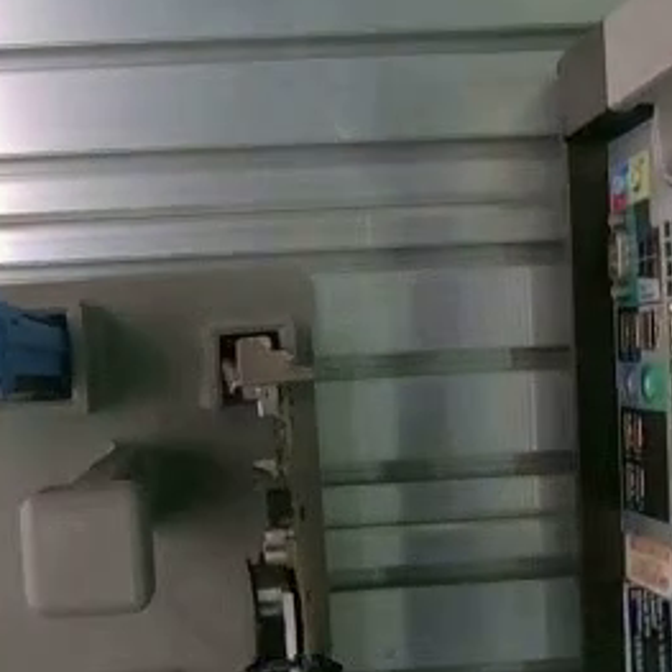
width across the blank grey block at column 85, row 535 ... 2.9 cm
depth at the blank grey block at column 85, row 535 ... 23.0 cm
